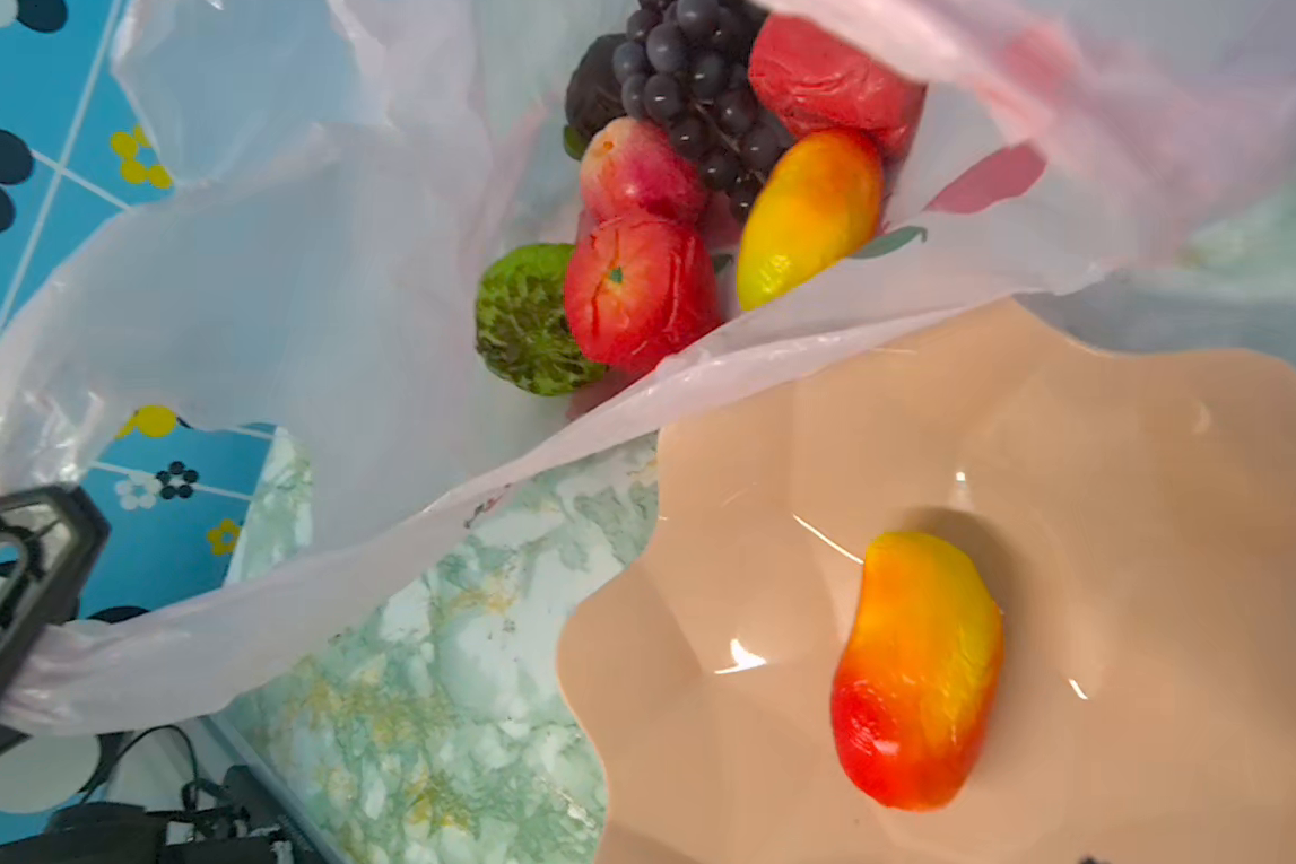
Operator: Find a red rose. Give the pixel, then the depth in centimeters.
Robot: I don't see the red rose anywhere in the frame.
Operator: Where in the image can you see a red-yellow mango?
Robot: (812,214)
Operator: Find any fruits. Give the pixel, then the depth in centimeters.
Robot: (673,197), 34.1 cm
